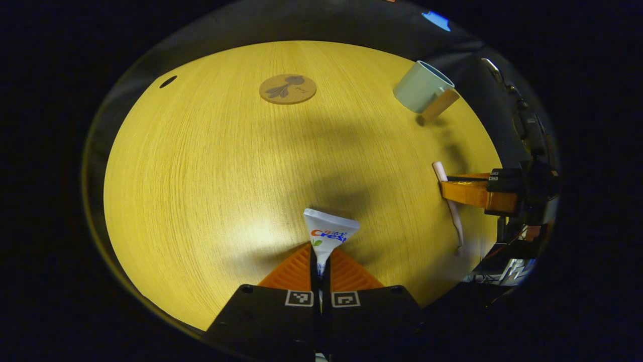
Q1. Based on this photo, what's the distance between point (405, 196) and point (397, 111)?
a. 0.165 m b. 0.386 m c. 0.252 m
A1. a

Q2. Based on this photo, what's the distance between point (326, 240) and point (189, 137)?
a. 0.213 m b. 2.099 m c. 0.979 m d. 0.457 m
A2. a

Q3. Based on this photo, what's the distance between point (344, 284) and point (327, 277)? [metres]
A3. 0.015 m

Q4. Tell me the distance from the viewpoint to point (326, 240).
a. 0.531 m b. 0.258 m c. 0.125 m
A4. c

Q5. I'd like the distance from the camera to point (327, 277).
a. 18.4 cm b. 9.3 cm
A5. b

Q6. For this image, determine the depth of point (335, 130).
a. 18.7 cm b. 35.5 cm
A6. a

